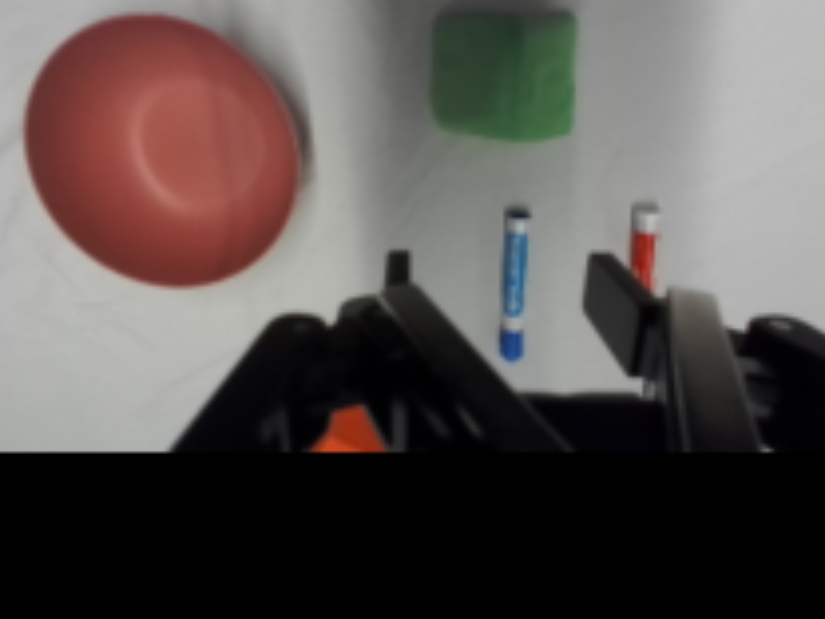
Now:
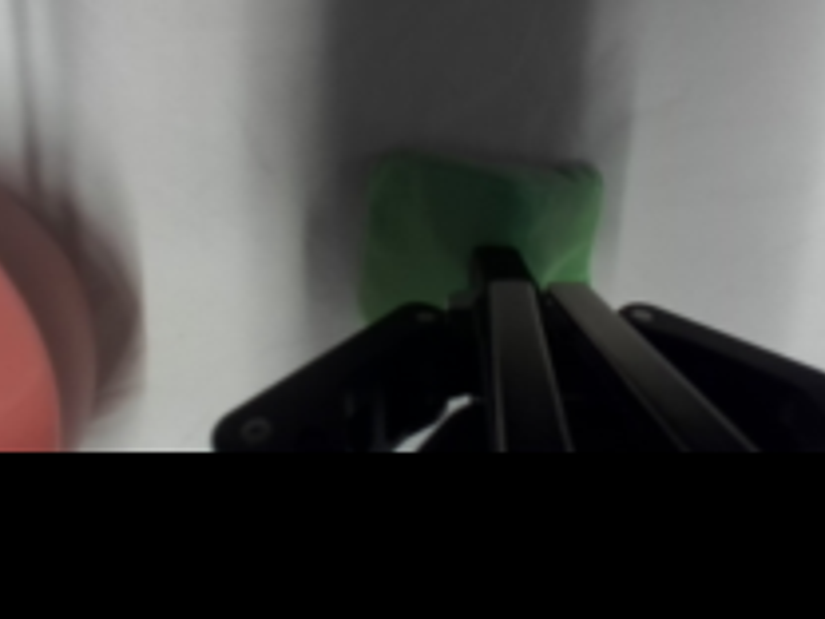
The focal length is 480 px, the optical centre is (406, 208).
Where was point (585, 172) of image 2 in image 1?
[566, 17]
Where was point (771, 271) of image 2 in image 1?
[698, 72]
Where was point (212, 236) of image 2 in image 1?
[346, 81]
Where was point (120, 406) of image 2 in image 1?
[304, 187]
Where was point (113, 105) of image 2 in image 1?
[287, 8]
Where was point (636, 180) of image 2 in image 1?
[601, 19]
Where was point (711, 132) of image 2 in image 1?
out of view
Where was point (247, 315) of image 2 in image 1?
[370, 127]
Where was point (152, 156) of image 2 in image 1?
[310, 36]
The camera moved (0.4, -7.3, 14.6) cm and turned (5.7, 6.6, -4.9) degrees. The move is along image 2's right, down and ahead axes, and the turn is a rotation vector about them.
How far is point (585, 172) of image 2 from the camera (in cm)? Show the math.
In image 1: (566, 17)
Lens distortion: small
Without the rotation = (566, 17) rotated by (-5.7, -6.6, 4.9) degrees = (515, 86)
Shift in y = 86 - 172 = -86 px
Pixels from centre = 86 - 208 = -122 px
Depth = (focal length * move down - pixels from centre * move ahead) / shift = (480 * (-7.3) - (-122) * 14.6) / (-86) = (-3504 - (-1781.2)) / (-86) = -1722.8 / (-86) = 20.0 cm
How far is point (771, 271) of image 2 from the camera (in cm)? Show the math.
In image 1: (698, 72)
Lens distortion: small
Without the rotation = (698, 72) rotated by (-5.7, -6.6, 4.9) degrees = (630, 150)
Shift in x = 630 - 771 = -141 px
Pixels from centre = 630 - 406 = 224 px
Depth = (focal length * move right - pixels from centre * move ahead) / shift = (480 * 0.4 - 224 * 14.6) / (-141) = (192 - 3270.4) / (-141) = -3078.4 / (-141) = 21.8 cm
